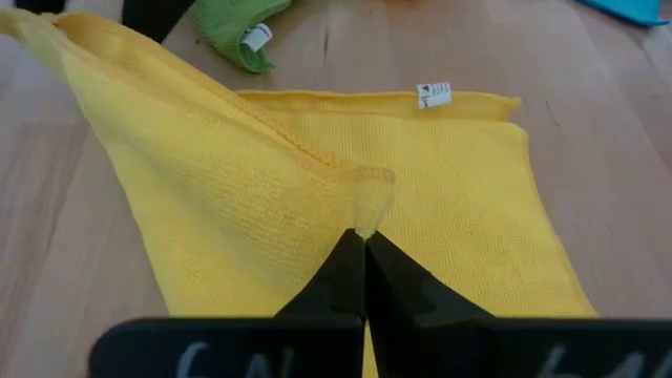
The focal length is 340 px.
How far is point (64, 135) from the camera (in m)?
0.18
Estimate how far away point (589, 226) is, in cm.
20.5
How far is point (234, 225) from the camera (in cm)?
13.4
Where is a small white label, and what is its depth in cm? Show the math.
Pixel: (435, 95)
Opposite edges: (418, 97), (452, 94)
Size in pixels = √((452 − 418)² + (97 − 94)²) = 34 px
Real size ≈ 2.4 cm
Distance from the camera = focal length × real size / size in pixels = 340 × 2.4 / 34 = 24.0 cm
